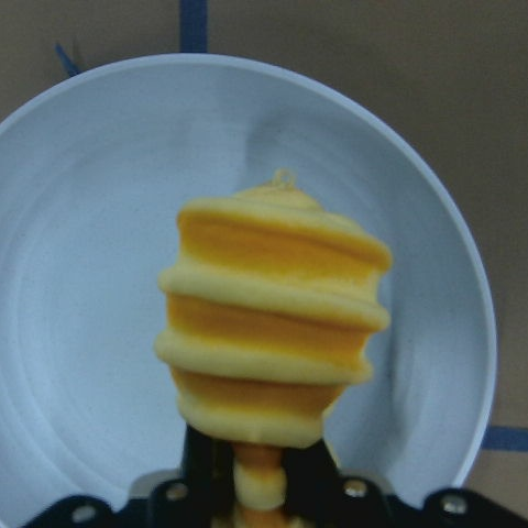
How far across, left or right, is the plate near (46, 298) from the jaws?
Answer:
Just about 7.8 cm left.
How far is the bread near (270, 319) from where the picture was taken?
Answer:
12.1 cm.
Move the jaws to point at the bread near (270, 319): how far each way?
Answer:
Shift it 0.2 cm right and 4.9 cm up.
Looking down the gripper's axis, how far ahead of the tips is the plate near (46, 298)?
Answer:
Estimated 4.5 cm.
In the wrist-mounted camera's picture, how far above or below the tool's aim does the plate near (46, 298) appear?
Answer:
Looks like 4.1 cm up.
